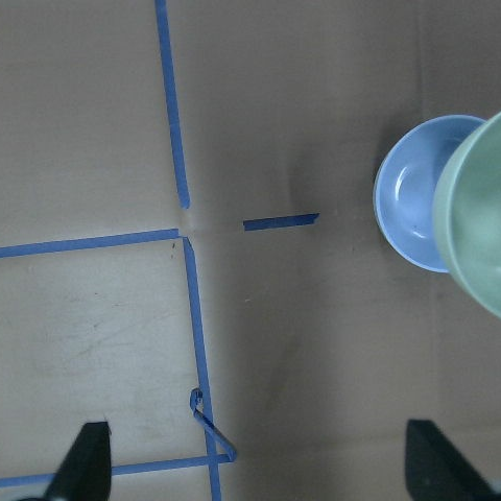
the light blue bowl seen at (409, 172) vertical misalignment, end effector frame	up by 10 cm
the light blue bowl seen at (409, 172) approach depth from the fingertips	31 cm
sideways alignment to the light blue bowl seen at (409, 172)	right by 16 cm
